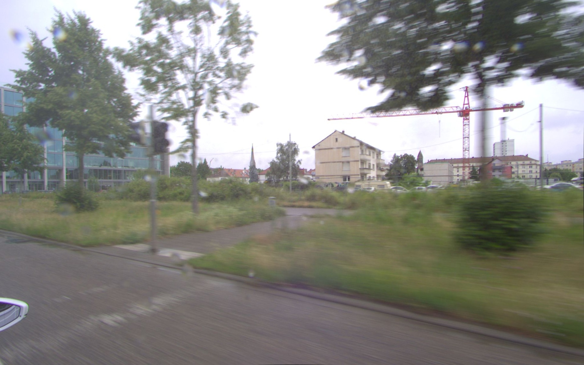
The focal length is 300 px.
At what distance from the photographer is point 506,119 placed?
1443cm

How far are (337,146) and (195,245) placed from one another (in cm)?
5673

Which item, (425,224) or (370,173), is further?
(370,173)

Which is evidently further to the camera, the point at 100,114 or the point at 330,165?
the point at 330,165

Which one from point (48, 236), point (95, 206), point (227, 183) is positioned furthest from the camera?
point (227, 183)

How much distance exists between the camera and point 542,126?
29353mm

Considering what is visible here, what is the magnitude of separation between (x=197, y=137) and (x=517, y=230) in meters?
11.7

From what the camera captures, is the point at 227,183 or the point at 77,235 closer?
the point at 77,235

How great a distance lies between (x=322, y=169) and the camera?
211 ft

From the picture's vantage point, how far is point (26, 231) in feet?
34.8

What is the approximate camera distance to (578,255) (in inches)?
255

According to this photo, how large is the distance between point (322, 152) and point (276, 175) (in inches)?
465

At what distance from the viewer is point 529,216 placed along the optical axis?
615cm

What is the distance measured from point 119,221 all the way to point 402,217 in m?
9.92

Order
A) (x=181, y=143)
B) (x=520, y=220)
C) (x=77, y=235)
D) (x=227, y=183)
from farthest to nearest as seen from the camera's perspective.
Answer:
1. (x=227, y=183)
2. (x=181, y=143)
3. (x=77, y=235)
4. (x=520, y=220)

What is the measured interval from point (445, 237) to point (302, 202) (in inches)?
513

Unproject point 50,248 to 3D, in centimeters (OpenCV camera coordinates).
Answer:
(-639, 153, 787)

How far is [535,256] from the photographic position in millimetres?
5946

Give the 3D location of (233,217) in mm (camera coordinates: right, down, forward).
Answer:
(-2339, 1102, 11788)

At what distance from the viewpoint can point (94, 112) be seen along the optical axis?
15384 mm

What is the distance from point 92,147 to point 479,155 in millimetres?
17165

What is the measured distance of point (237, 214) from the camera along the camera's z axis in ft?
39.8

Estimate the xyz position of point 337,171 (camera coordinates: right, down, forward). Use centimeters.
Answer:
(951, -333, 6262)
